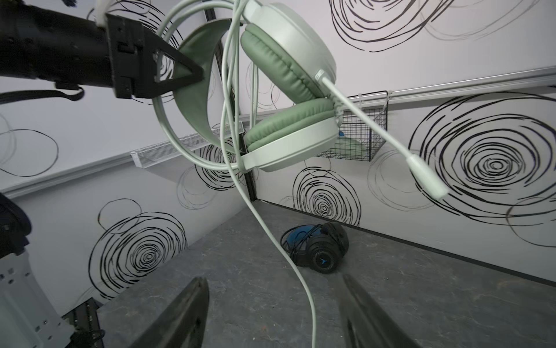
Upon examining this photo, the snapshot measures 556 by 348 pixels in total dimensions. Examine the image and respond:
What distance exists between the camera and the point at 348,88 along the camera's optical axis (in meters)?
0.60

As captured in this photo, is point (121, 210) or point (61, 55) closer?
point (61, 55)

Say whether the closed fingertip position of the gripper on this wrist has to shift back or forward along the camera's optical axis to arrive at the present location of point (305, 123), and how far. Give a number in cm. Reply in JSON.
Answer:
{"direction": "forward", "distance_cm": 7.8}

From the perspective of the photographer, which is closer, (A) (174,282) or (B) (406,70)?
(B) (406,70)

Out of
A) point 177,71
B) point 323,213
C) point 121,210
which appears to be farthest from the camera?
point 323,213

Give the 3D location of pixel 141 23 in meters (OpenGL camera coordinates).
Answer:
(-0.128, 0.137, -0.191)

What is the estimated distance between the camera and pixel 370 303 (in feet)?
0.23

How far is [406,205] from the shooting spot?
24.13 inches

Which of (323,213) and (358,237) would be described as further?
(323,213)

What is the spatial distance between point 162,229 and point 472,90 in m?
1.02

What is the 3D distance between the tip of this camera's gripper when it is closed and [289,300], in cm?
49.5

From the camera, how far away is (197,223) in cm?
89.7

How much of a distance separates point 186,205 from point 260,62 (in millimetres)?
807

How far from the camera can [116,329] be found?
52.8 centimetres

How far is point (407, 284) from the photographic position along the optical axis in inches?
19.17

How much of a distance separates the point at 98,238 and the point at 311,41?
838mm

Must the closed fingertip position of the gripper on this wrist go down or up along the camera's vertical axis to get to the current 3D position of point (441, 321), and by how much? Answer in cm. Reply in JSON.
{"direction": "down", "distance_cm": 23.9}

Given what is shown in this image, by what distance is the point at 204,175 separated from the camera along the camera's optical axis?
908 mm

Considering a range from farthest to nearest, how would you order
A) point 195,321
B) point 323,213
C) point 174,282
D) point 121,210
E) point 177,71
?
point 323,213 → point 121,210 → point 174,282 → point 177,71 → point 195,321

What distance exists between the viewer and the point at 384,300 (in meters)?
0.46

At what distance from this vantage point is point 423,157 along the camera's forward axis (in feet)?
1.78

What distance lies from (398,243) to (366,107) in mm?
405

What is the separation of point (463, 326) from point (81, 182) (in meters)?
1.03

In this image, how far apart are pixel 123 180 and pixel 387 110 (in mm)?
864

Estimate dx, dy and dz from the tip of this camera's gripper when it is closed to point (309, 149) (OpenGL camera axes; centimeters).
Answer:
(3.5, 7.1, -8.2)

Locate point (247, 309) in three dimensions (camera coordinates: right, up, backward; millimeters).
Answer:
(-65, -334, -509)

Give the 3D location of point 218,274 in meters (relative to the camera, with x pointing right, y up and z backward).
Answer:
(-0.174, -0.310, -0.637)
